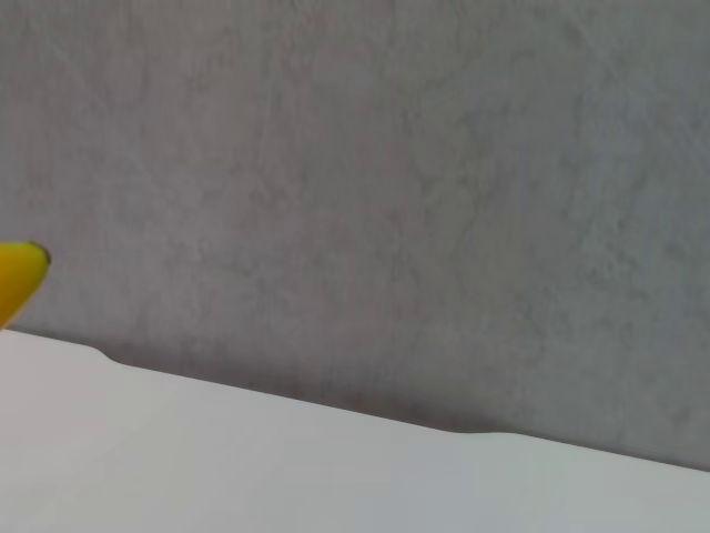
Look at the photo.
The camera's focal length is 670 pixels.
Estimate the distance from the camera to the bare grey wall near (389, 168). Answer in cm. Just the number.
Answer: 54.2
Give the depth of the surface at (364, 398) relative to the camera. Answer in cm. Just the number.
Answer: 59.7
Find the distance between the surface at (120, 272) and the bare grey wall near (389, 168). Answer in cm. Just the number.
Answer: 29.0
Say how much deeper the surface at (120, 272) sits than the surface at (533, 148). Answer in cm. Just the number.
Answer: 14.4
